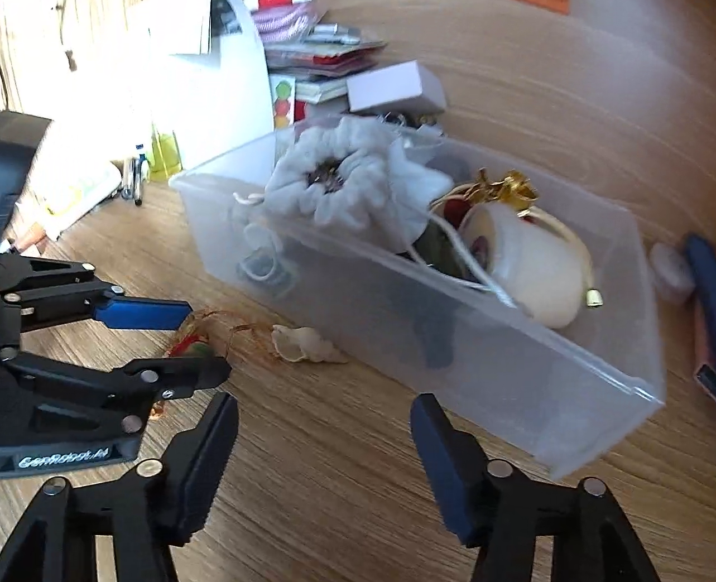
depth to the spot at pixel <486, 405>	0.139 m
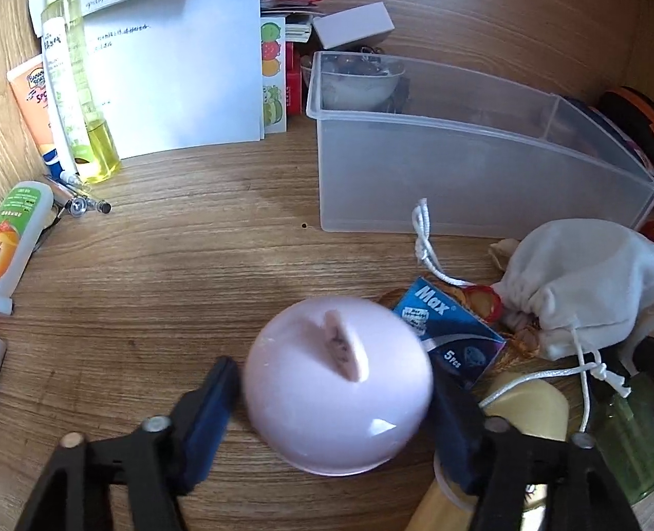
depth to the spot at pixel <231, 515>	0.083 m
